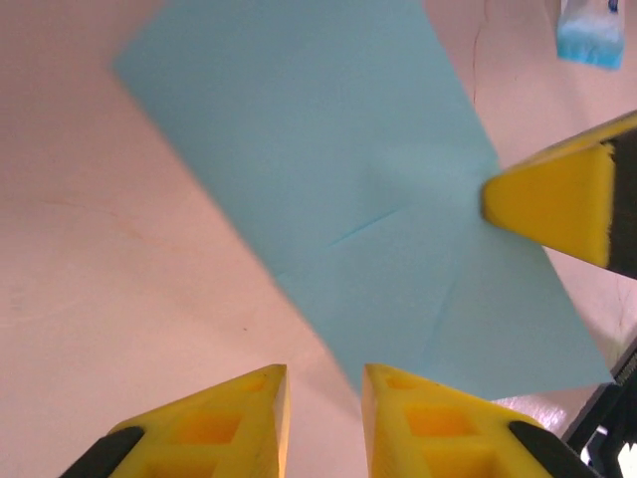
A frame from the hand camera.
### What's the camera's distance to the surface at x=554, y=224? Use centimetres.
11.7

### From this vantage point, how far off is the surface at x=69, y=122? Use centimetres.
13.1

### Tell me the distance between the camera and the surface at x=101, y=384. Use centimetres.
13.3

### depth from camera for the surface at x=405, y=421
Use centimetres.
6.5

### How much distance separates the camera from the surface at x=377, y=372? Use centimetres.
8.3

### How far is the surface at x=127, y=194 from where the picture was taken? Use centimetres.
13.9

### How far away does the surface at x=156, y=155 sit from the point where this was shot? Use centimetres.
14.5

